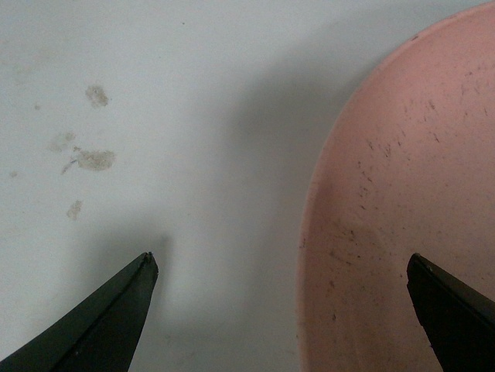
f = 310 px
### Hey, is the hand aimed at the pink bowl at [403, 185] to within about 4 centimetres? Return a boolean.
False

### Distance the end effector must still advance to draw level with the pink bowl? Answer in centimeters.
2.7 centimetres.

